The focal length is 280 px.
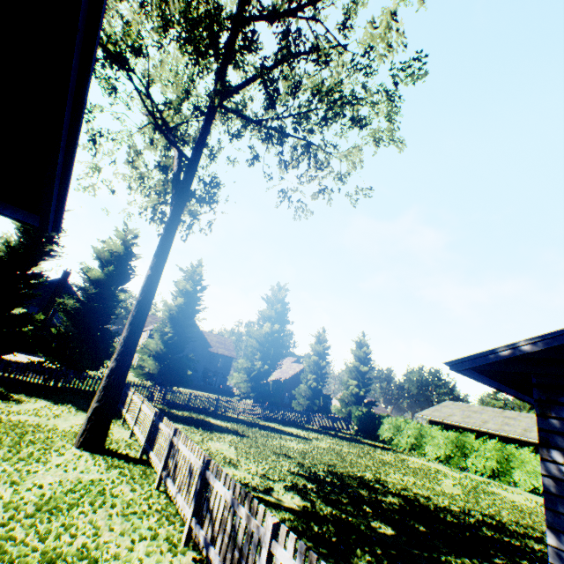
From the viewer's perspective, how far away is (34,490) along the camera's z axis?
5.88 metres

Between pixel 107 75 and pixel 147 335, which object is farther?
pixel 147 335

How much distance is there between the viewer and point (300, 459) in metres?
13.7

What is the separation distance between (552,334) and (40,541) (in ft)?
29.6

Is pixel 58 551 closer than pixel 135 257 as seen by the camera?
Yes

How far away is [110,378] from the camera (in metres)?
9.48

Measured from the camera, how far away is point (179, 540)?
17.2 feet

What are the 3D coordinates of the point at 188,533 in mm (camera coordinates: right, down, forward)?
(-1762, 4722, 5293)

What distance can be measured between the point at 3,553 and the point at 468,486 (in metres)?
22.0

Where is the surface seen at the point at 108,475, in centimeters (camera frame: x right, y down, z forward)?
(-455, 509, 741)

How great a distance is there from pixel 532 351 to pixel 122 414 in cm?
1680

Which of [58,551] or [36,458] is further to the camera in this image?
[36,458]

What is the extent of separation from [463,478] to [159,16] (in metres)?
30.1

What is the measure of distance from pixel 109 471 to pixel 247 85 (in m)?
14.5

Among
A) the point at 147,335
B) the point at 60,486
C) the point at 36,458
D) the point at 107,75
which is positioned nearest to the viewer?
the point at 60,486

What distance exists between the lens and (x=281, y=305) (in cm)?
3114

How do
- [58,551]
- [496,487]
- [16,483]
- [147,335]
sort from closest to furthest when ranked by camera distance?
1. [58,551]
2. [16,483]
3. [496,487]
4. [147,335]

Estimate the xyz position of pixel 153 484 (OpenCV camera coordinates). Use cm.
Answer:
(-342, 539, 751)

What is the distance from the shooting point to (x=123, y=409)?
1406cm

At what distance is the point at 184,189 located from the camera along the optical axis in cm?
1137

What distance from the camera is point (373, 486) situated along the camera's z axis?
11961 mm

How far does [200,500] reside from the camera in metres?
5.51

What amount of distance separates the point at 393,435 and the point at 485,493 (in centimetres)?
1294
